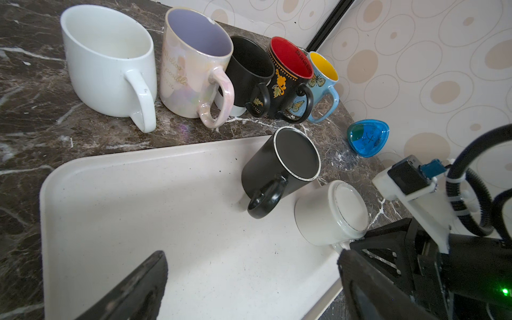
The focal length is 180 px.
If the plain white ceramic mug at (107, 41) tows the black mug at (283, 167) behind it, which way is the pair heading in the image, left or right? -> left
Which way could the black mug at (283, 167) slide in the image and risk hitting the plain white ceramic mug at (107, 41), right or left? -> left
